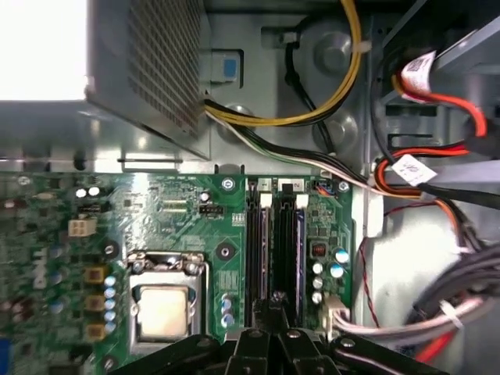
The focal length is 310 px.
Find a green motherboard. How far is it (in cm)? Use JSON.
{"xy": [123, 265], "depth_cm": 19.7}
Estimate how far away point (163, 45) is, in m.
0.10
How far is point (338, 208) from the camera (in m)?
0.20
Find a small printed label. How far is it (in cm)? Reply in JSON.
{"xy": [408, 168], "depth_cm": 12.6}
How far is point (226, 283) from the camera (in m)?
0.20
